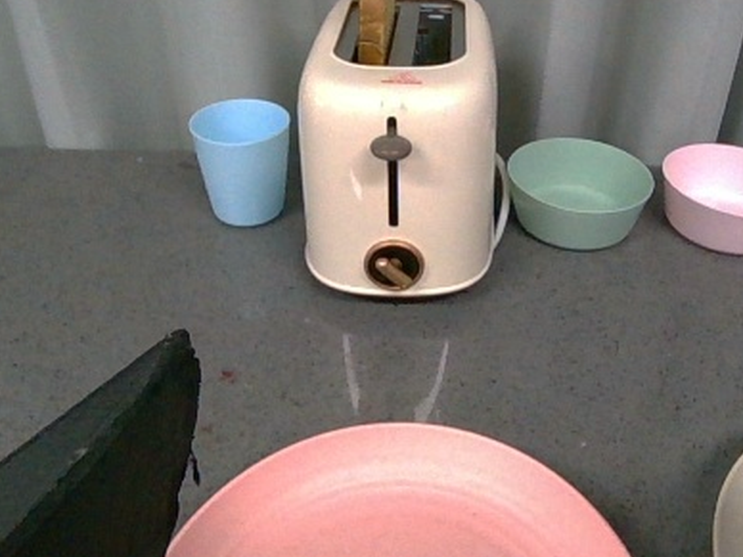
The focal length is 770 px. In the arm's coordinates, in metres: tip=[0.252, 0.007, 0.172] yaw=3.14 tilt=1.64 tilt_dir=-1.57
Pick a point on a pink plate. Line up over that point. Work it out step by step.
Pink plate: at (372, 533)
Spot straight below the gripper: below the image
Error right in the image ≈ -0.037 m
Error up in the image ≈ 0.195 m
Image right, in the arm's axes = (cos(yaw), sin(yaw)) = (cos(3.14), sin(3.14)) = (-1.000, 0.002)
Image up, in the arm's axes = (-sin(yaw), cos(yaw)) = (-0.002, -1.000)
Move = error right * image right + error up * image up = -0.037 * (-1.000, 0.002) + 0.195 * (-0.002, -1.000) = (0.037, -0.195) m
New position = tip + move = (0.252, 0.007) + (0.037, -0.195) = (0.289, -0.188) m
Length of the move = sqrt(0.037^2 + (-0.195)^2) = 0.198 m
Lined up before moving (within 0.02 m)? 0.198 >= 0.02, so no
